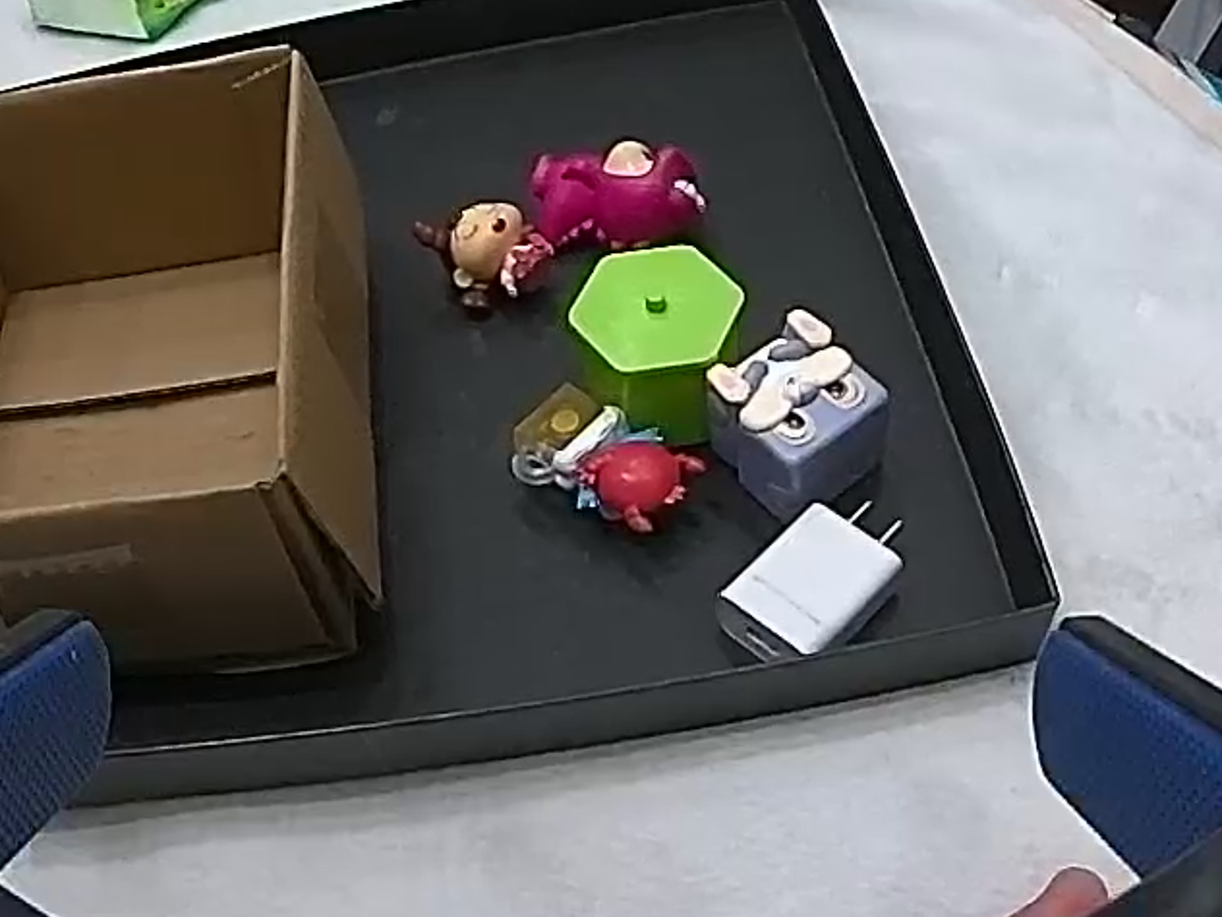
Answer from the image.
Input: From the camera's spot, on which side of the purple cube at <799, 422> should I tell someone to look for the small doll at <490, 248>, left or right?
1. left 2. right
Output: 1
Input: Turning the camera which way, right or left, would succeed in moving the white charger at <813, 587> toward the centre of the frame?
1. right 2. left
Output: 1
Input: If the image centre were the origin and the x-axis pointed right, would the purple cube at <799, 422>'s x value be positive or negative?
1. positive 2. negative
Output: 1
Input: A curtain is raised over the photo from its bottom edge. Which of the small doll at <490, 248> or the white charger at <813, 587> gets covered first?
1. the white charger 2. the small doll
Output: 1
